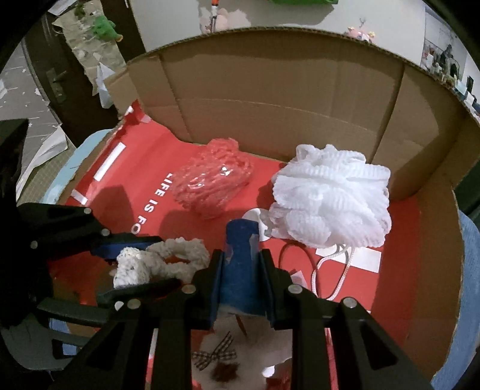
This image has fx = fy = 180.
The red puff measures 6 cm across.
The plaid bow lies at roughly 10 cm from the camera.
